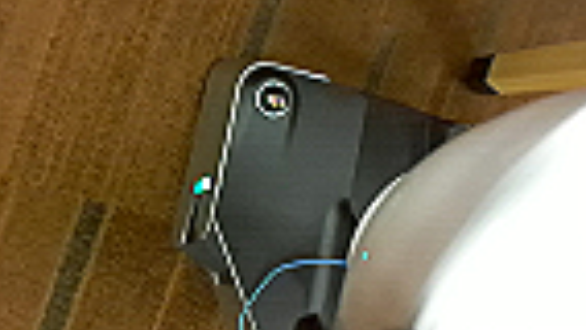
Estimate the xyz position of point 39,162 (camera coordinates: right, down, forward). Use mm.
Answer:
(-489, -4, 694)

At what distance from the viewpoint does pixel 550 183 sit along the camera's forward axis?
0.129 metres

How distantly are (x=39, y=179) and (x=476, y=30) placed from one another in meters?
1.162

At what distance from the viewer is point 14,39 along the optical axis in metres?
0.661

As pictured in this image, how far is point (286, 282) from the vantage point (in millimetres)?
570

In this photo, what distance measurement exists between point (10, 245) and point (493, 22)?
1.327 metres

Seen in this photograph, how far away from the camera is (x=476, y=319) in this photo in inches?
4.99

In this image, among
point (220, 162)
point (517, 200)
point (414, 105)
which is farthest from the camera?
point (414, 105)

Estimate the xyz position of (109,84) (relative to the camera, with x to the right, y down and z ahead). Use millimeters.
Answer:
(-366, -161, 728)

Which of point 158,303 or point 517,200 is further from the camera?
point 158,303

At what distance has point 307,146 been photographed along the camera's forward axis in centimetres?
58.5

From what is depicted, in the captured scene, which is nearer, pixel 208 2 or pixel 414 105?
pixel 208 2

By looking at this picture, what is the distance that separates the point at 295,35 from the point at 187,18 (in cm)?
24.6

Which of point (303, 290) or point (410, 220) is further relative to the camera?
point (303, 290)

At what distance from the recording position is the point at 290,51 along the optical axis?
87.6cm

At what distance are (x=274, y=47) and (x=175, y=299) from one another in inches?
24.31

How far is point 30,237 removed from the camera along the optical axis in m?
0.702

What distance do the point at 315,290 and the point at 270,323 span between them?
3.37 inches

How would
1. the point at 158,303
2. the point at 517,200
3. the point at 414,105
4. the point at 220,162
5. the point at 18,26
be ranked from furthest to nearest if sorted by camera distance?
the point at 414,105
the point at 158,303
the point at 18,26
the point at 220,162
the point at 517,200

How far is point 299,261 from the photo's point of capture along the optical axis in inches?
22.51

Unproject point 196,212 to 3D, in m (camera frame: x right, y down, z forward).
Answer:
(-0.151, 0.074, 0.574)

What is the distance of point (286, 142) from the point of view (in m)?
0.569

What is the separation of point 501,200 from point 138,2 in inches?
31.13
